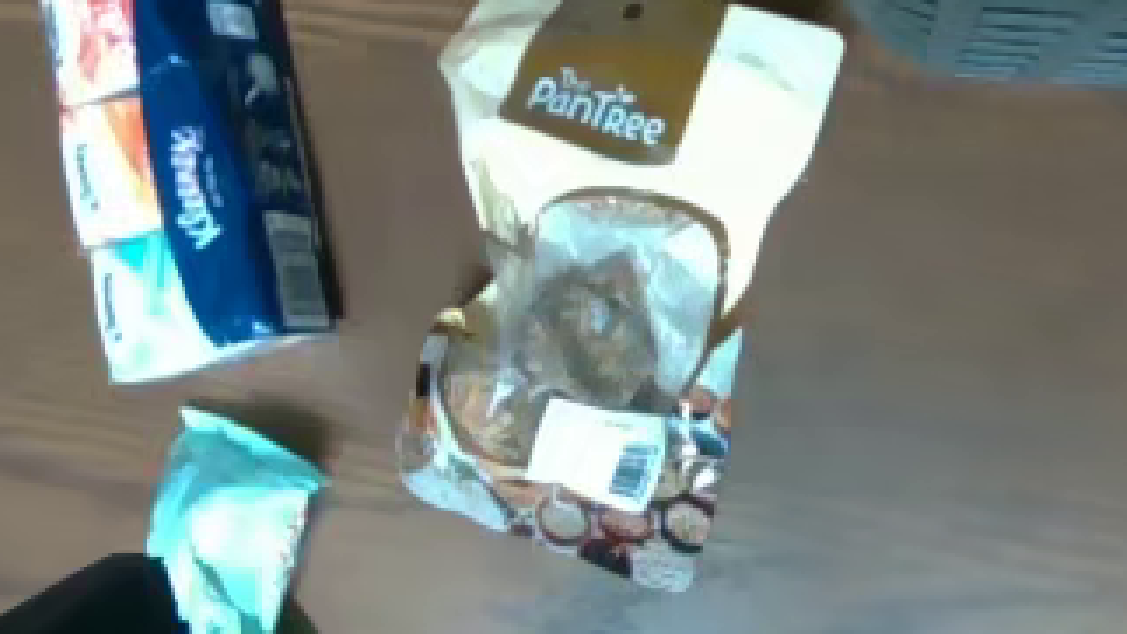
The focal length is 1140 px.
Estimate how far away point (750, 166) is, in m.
0.409
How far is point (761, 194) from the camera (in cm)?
41.6
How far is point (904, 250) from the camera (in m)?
0.439
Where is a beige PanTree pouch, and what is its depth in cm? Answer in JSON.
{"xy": [635, 92], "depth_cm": 41.0}
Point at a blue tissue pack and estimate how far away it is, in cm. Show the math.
Pixel: (162, 8)
Edges: (53, 57), (280, 15)
Span in pixels = √((280 − 53)² + (57 − 15)²) = 231 px
Actual span ≈ 8.7 cm
Depth = focal length × actual span / span in pixels = 1140 × 8.7 / 231 = 42.9 cm
